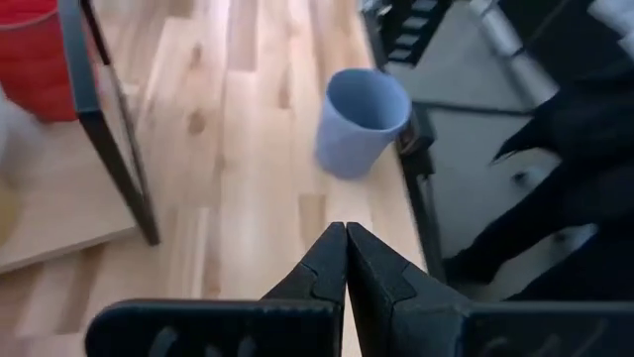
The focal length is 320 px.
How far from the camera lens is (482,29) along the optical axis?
2391 mm

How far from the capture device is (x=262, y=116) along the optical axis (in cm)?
41.2

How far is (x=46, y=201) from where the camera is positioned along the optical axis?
25.7 cm

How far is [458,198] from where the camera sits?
145.4cm

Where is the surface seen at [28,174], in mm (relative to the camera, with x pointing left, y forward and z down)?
(244, 266, -6)

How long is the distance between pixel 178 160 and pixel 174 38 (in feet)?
0.697

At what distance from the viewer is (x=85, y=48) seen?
17.3 cm

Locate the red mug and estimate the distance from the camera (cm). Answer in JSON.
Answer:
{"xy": [36, 55], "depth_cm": 22.6}

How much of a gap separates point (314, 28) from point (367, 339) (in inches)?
21.47

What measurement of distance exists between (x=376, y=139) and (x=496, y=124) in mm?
1795

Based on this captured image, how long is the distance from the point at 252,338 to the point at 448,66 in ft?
7.447

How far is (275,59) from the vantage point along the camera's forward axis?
0.475m

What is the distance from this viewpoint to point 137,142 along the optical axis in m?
0.355

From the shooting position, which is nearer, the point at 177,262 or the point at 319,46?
the point at 177,262

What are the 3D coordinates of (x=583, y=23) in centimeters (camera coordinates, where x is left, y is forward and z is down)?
(-150.7, 180.8, -89.9)

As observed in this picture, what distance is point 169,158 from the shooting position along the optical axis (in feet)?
1.159

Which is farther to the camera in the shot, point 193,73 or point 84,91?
point 193,73

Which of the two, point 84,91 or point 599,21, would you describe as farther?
point 599,21
